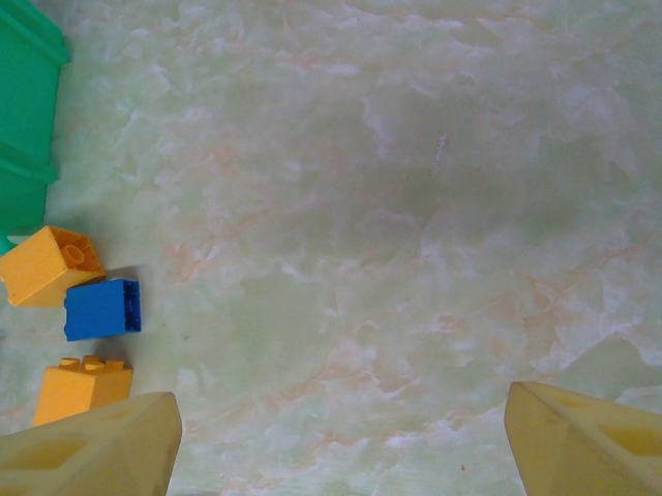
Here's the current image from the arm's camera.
Turning the photo 90 degrees so its right edge becomes the bottom, would the dark blue lego near (104, 309) be above or below the gripper? Format: JSON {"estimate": "above"}
If you guide a person facing the camera toward the green container near (33, 51) by clock directions, with 12 straight ahead, is it closer to 3 o'clock or 9 o'clock? Format: JSON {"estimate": "3 o'clock"}
